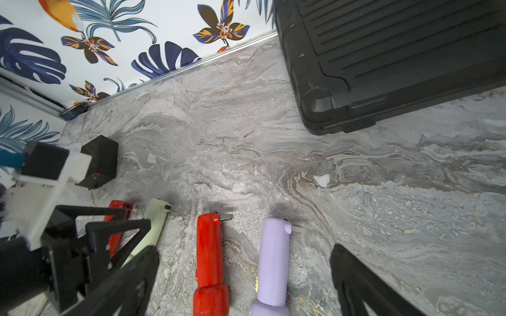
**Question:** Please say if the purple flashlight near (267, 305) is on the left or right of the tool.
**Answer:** right

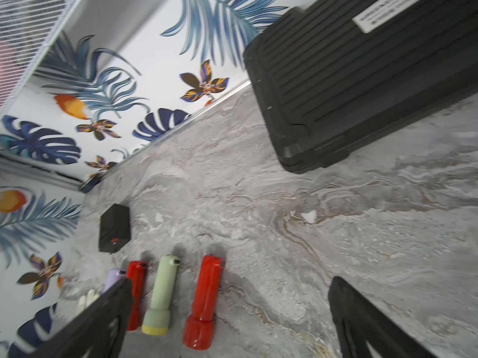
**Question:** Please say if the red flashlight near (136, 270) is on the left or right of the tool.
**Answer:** left

